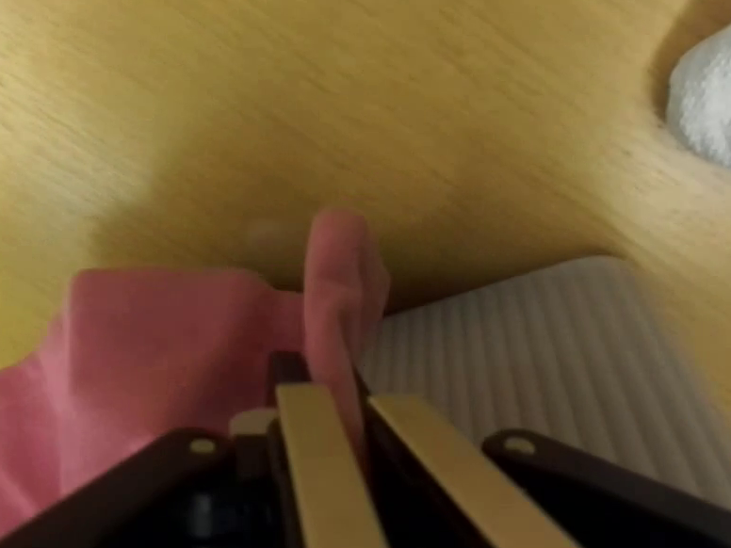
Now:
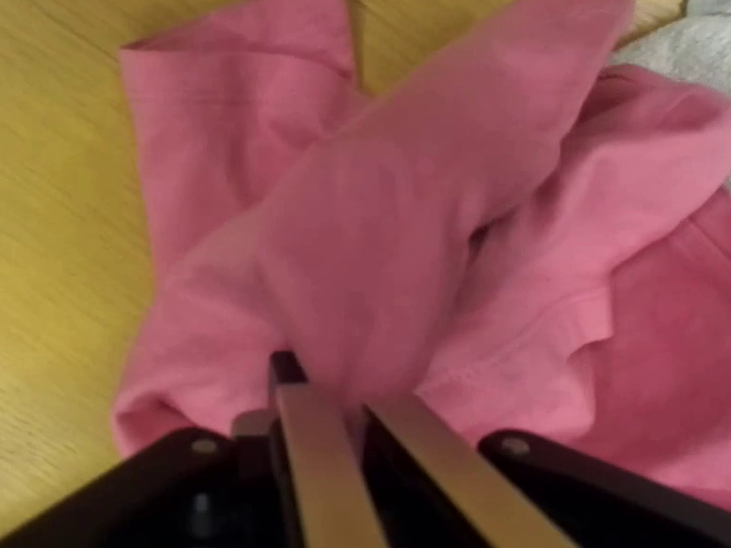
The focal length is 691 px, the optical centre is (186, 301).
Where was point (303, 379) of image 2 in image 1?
on the gripper
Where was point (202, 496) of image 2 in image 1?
on the gripper
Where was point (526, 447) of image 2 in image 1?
on the gripper
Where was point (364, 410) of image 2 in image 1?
on the gripper
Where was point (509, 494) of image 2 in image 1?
on the gripper
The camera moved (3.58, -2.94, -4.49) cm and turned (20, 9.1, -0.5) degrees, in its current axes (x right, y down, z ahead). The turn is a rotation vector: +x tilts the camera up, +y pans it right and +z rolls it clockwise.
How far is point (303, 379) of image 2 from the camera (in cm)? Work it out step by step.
Same point in image 1: it moves with the camera, so can't triangulate
Estimated depth ~ 14.8 cm
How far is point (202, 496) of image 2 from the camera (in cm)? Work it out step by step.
Same point in image 1: it moves with the camera, so can't triangulate
Estimated depth ~ 11.3 cm
